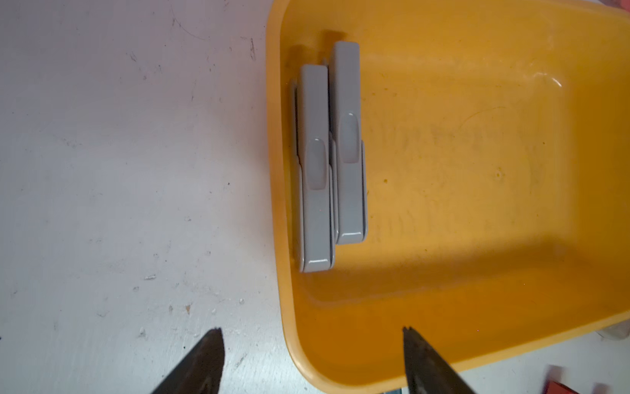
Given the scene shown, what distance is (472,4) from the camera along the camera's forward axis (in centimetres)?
18.7

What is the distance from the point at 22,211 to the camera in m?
0.164

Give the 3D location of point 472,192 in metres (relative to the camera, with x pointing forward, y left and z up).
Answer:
(0.264, -0.159, 0.004)

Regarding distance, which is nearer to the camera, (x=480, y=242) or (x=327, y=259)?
(x=327, y=259)

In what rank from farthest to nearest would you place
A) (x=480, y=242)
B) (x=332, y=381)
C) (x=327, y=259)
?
(x=480, y=242) > (x=327, y=259) > (x=332, y=381)

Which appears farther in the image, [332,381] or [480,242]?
[480,242]

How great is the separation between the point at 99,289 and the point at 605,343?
547mm

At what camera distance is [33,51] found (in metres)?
0.165

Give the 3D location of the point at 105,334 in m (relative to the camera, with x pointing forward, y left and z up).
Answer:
(0.177, 0.149, -0.092)

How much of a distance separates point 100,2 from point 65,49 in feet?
0.128

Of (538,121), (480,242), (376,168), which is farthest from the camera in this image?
(538,121)

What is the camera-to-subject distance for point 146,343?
0.604 feet

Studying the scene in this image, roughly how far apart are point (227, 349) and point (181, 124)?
168 mm

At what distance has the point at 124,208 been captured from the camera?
0.590ft

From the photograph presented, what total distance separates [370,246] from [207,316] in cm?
14.6

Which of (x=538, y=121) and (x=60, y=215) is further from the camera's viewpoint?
(x=538, y=121)

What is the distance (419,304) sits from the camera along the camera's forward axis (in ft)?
0.776

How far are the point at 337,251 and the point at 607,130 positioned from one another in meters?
0.305

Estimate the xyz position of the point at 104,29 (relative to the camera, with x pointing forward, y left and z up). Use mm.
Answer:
(177, 148, 110)

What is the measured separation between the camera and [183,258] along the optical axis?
191 millimetres

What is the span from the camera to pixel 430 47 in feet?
0.753

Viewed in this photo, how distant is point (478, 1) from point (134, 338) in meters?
0.335

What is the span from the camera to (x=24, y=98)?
16.4cm
